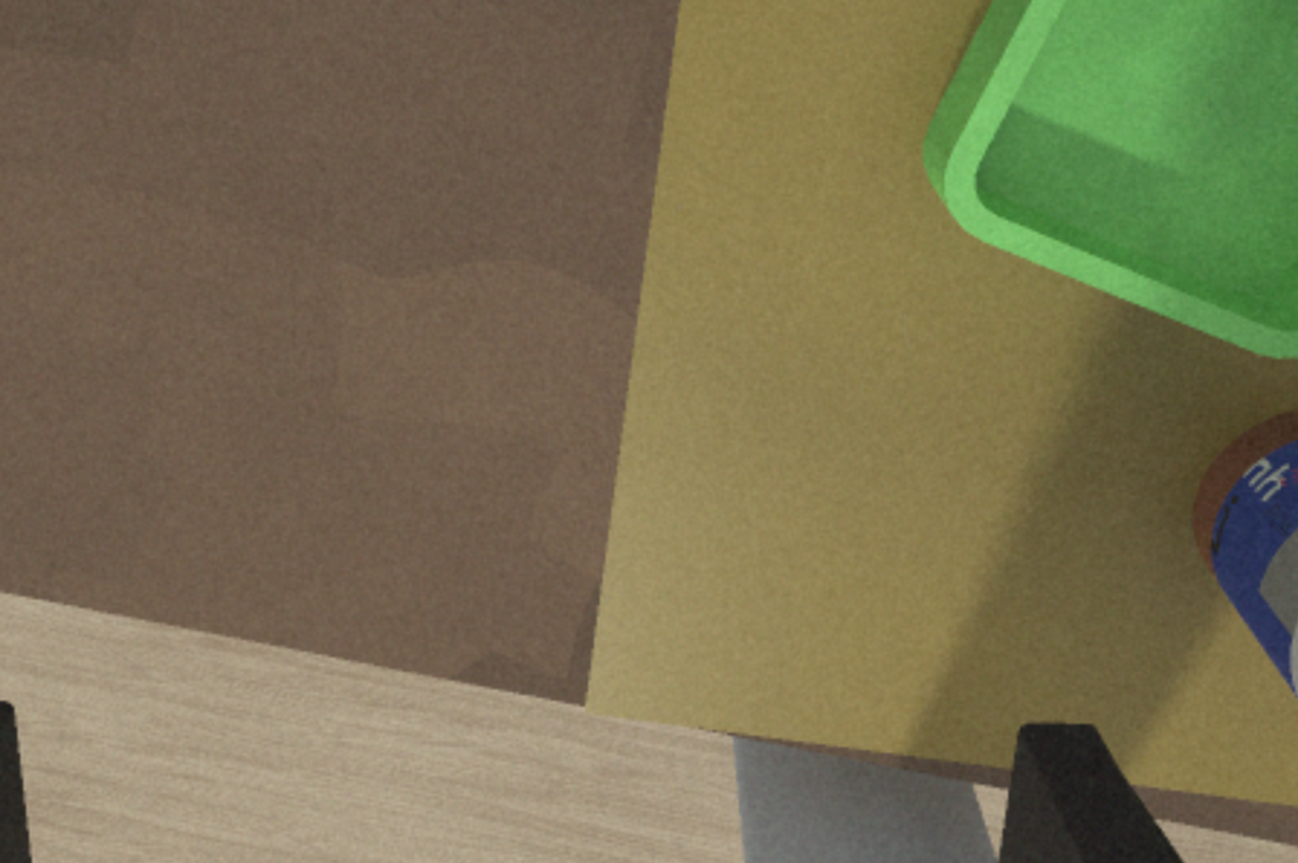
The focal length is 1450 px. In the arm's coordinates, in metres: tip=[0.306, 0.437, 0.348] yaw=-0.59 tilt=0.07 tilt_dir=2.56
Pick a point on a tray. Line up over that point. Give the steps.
Tray: pixel (1195, 120)
Going straight down, the gripper lands at: (595, 111)
Gap right in the picture ≈ 0.159 m
Gap up in the picture ≈ 0.005 m
Picture right, in the arm's axes = (cos(yaw), sin(yaw)) = (cos(-0.59), sin(-0.59)) = (0.831, -0.556)
Picture up, in the arm's axes = (-sin(yaw), cos(yaw)) = (0.556, 0.831)
Move = gap right × picture right + gap up × picture up = 0.159 × (0.831, -0.556) + 0.005 × (0.556, 0.831) = (0.135, -0.084) m
New position = tip + move = (0.306, 0.437) + (0.135, -0.084) = (0.441, 0.353) m
Distance to move = √(0.135² + (-0.084)²) = 0.159 m
Lined up to begin with (within 0.02 m)? 0.159 ≥ 0.02, so no
